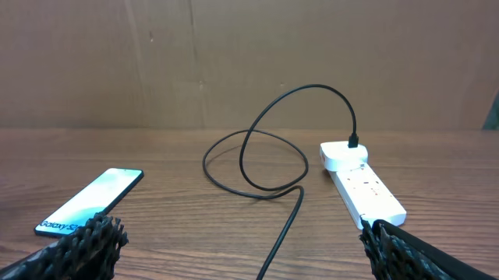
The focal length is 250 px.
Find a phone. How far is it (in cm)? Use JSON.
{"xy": [96, 199], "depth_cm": 39.0}
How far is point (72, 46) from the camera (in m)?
0.597
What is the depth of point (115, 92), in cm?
63.7
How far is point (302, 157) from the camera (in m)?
0.498
